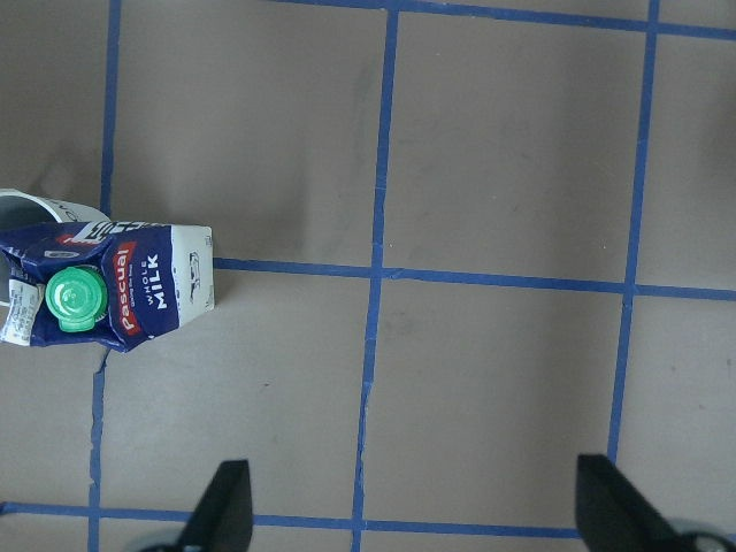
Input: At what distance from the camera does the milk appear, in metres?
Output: 0.328
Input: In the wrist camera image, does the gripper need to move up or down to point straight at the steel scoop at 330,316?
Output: Not in view.
